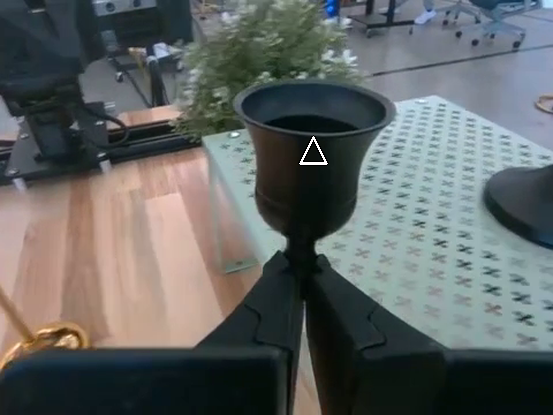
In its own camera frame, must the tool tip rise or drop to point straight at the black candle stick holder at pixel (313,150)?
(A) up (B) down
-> A
